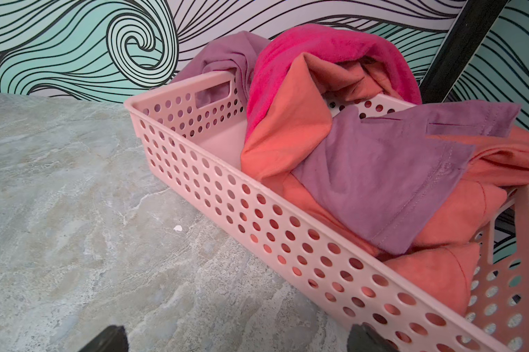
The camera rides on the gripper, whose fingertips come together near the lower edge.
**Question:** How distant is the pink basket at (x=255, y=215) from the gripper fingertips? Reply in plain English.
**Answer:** I'd put it at 9.8 cm.

